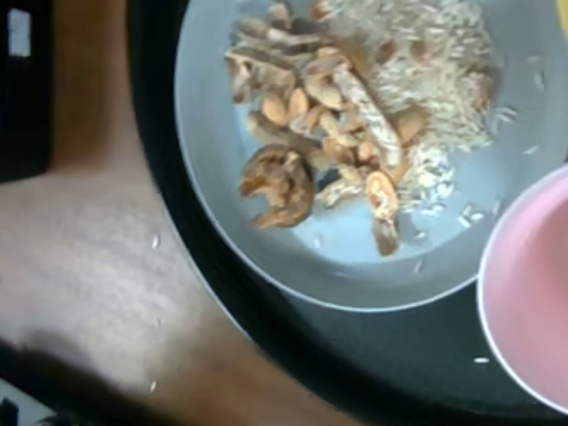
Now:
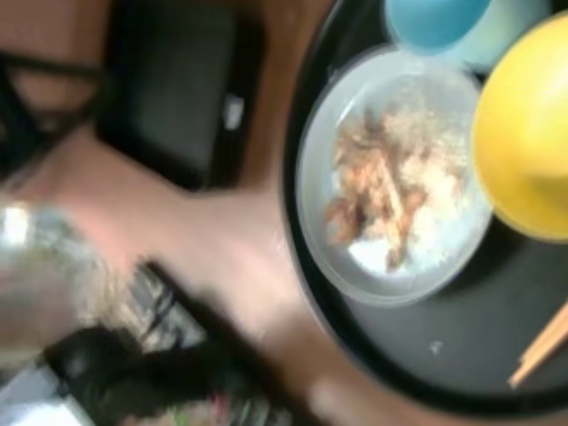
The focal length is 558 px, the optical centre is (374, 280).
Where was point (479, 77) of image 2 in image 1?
out of view
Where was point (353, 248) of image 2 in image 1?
[305, 229]
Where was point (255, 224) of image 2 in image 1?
[104, 218]
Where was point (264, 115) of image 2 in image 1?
[76, 31]
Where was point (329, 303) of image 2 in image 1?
[266, 317]
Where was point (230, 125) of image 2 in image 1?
[14, 50]
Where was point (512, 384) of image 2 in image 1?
out of view
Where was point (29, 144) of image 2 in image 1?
moved
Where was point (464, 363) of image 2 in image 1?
hidden
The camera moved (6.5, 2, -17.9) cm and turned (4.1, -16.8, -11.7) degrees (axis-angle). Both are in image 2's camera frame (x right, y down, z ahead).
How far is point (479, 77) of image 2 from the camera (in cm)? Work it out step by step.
Match in image 1: out of view, so can't triangulate
Depth ≈ 36.9 cm
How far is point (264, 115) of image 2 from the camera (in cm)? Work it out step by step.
Match in image 1: (76, 31)
Lens distortion: small
Without the rotation = (76, 31) rotated by (-4.1, 16.8, 11.7) degrees = (311, 64)
Disparity in y = 64 - 115 = -51 px
Pixels from centre = 64 - 280 = -216 px
Depth = (focal length × move down - pixels from centre × move ahead) / disparity = (558 × 2 - (-216) × (-17.9)) / (-51) = (1116 - 3866.4) / (-51) = -2750.4 / (-51) = 53.9 cm
